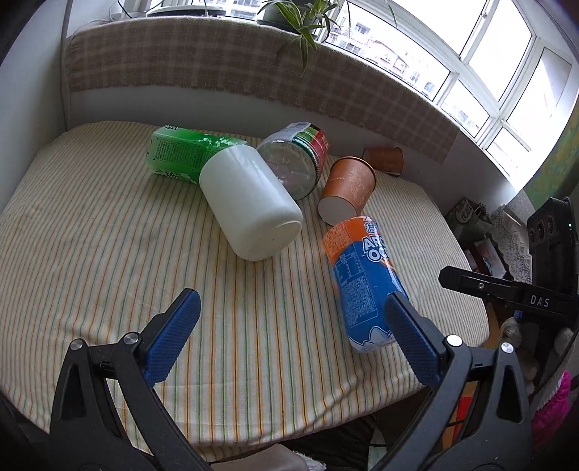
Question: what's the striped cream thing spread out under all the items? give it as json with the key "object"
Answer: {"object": "tabletop"}

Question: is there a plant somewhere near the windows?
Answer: yes, there's a leafy plant by the windows.

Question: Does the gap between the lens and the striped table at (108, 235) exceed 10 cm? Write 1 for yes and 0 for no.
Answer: 1

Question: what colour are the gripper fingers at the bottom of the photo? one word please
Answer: black

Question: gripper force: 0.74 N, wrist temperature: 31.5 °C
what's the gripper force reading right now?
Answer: it's 0.74 N

